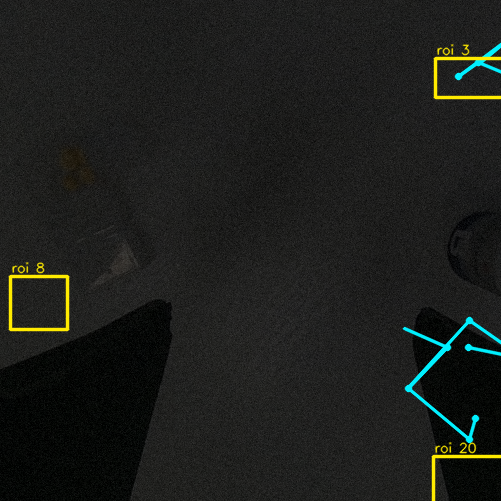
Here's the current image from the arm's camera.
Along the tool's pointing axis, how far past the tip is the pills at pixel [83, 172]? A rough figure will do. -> 123 mm
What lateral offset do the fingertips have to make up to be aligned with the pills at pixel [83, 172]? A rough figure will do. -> 126 mm left
